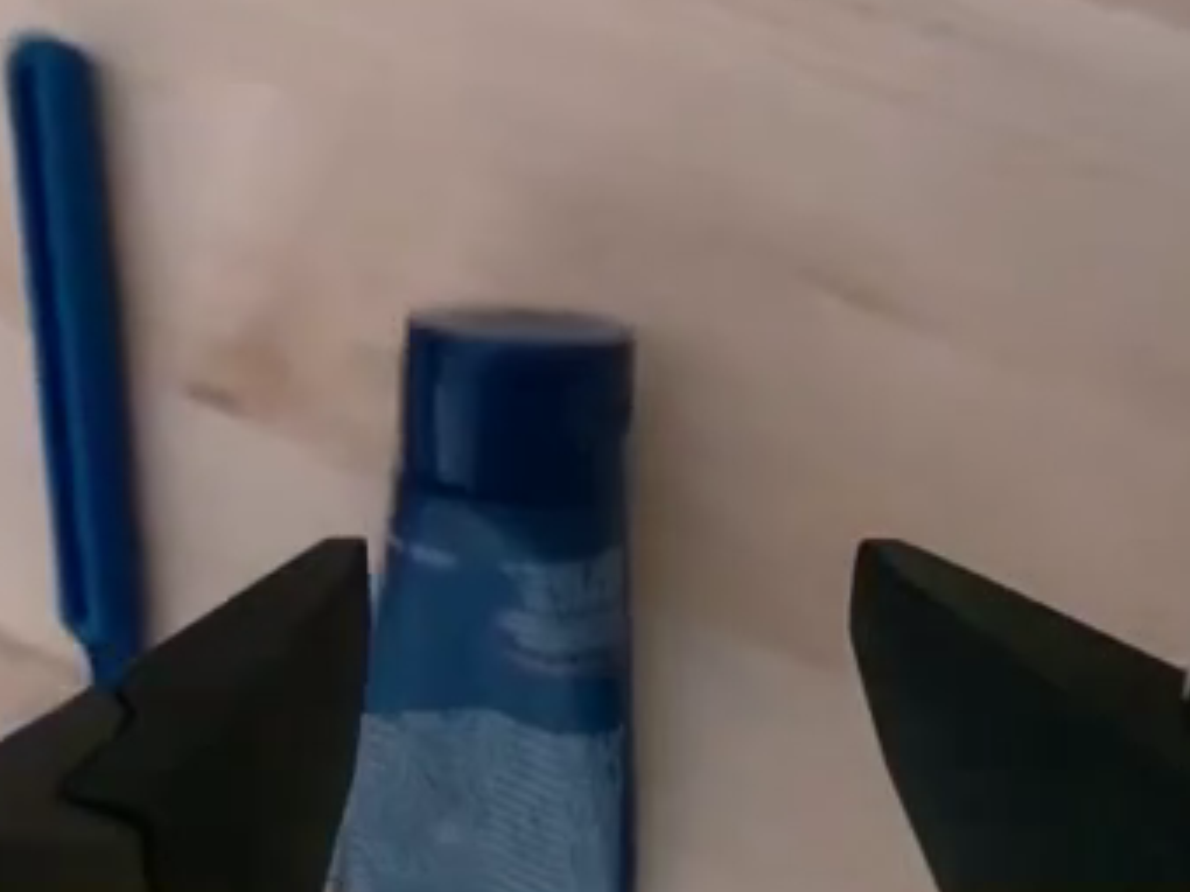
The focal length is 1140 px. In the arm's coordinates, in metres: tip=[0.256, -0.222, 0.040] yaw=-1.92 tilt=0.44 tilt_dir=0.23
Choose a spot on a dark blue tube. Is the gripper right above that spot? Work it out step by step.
Dark blue tube: at (509, 634)
Spot straight below the gripper: (676, 548)
Error right in the picture ≈ -0.017 m
Error up in the picture ≈ -0.008 m
Picture right, in the arm's axes = (cos(yaw), sin(yaw)) = (cos(-1.92), sin(-1.92)) = (-0.342, -0.940)
Picture up, in the arm's axes = (-sin(yaw), cos(yaw)) = (0.940, -0.342)
Move = error right · picture right + error up · picture up = -0.017 · (-0.342, -0.940) + (-0.008) · (0.940, -0.342) = (-0.002, 0.019) m
Goal = tip + move = (0.256, -0.222) + (-0.002, 0.019) = (0.254, -0.203) m
Distance to move = √((-0.002)² + 0.019²) = 0.019 m
Lined up (within 0.02 m)? 0.019 < 0.02, so yes
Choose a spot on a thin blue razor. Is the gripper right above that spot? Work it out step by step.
Thin blue razor: at (71, 320)
Spot straight below the gripper: (676, 548)
Error right in the picture ≈ -0.083 m
Error up in the picture ≈ 0.033 m
Picture right, in the arm's axes = (cos(yaw), sin(yaw)) = (cos(-1.92), sin(-1.92)) = (-0.342, -0.940)
Picture up, in the arm's axes = (-sin(yaw), cos(yaw)) = (0.940, -0.342)
Move = error right · picture right + error up · picture up = -0.083 · (-0.342, -0.940) + 0.033 · (0.940, -0.342) = (0.059, 0.067) m
Goal = tip + move = (0.256, -0.222) + (0.059, 0.067) = (0.315, -0.155) m
Distance to move = √(0.059² + 0.067²) = 0.089 m
Lined up (within 0.02 m)? 0.089 ≥ 0.02, so no
